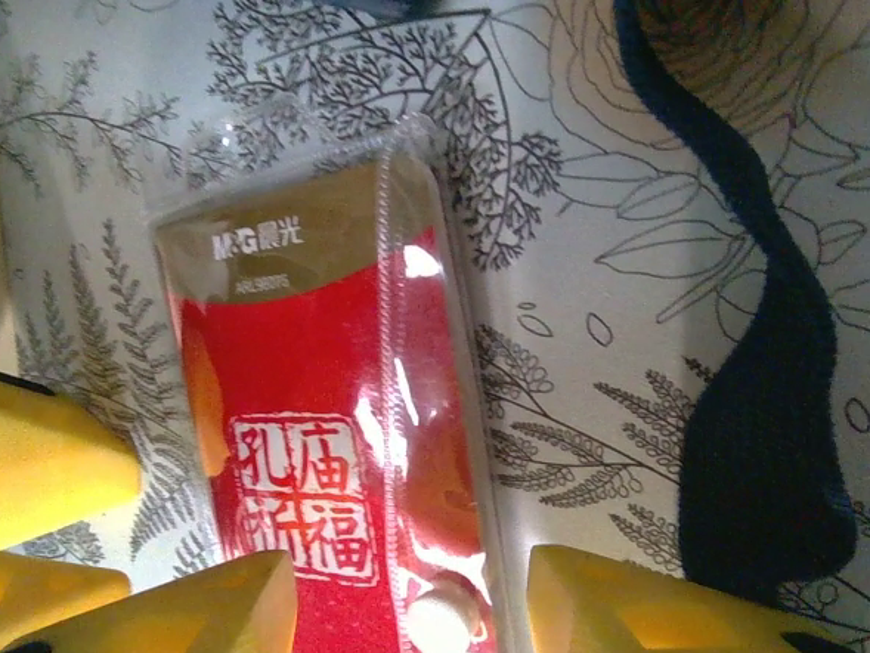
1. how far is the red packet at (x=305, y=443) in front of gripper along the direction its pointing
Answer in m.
0.028 m.
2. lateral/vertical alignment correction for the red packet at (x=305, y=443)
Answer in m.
Left: 0.021 m, up: 0.006 m.
